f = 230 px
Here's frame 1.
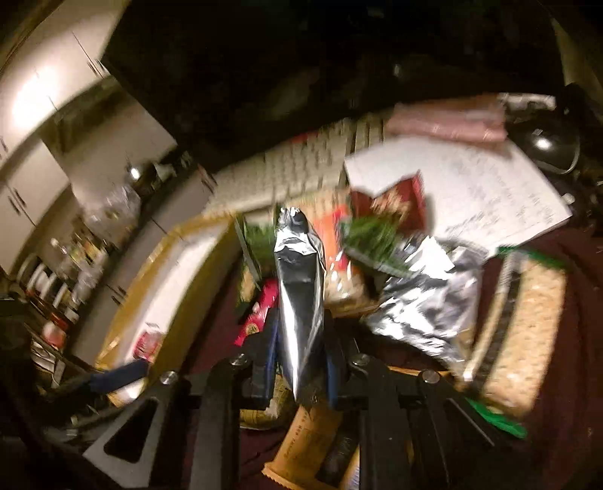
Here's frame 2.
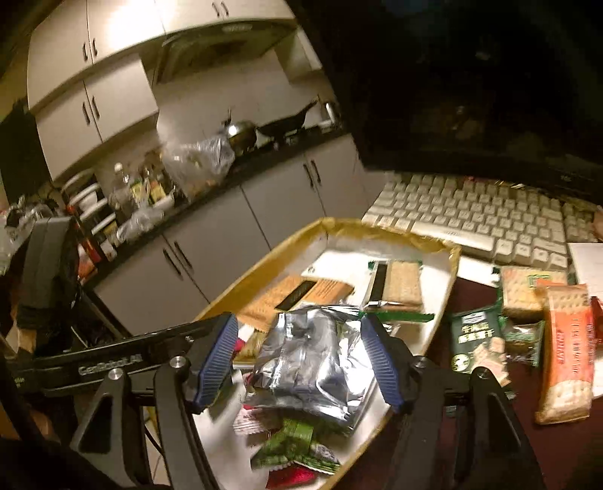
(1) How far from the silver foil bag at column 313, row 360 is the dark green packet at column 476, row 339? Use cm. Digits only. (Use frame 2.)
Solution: 12.7
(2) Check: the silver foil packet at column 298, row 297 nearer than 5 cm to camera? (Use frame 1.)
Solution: no
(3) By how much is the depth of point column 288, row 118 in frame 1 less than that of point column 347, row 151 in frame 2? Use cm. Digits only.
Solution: 91.2
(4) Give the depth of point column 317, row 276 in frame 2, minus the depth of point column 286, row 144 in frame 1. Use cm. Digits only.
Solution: -8.4
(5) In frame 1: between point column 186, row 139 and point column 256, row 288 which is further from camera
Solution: point column 186, row 139
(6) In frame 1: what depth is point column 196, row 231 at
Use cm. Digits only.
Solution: 37.4
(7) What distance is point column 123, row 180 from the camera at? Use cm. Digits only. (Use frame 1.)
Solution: 100.1
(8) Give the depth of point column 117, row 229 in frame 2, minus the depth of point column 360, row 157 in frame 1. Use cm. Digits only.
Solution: 47.0
